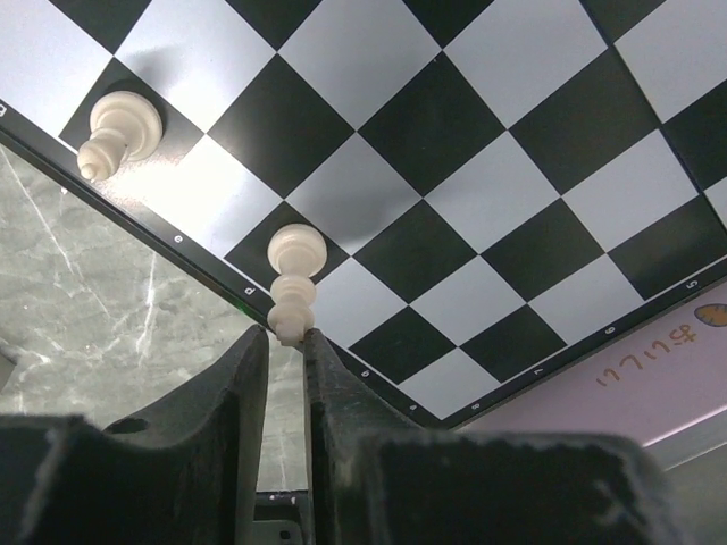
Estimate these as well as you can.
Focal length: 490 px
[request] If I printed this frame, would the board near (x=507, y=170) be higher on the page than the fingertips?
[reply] Yes.
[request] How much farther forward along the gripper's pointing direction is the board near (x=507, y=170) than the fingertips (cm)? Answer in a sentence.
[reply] The forward offset of the board near (x=507, y=170) from the gripper's fingertips along the approach axis is 4.1 cm.
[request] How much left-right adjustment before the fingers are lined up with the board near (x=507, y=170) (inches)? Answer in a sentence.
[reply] I need to move sideways to line up with the board near (x=507, y=170), and the move is 2.7 in to the right.
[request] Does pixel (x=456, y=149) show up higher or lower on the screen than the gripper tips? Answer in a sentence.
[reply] In the image, pixel (x=456, y=149) appears higher than the gripper tips.
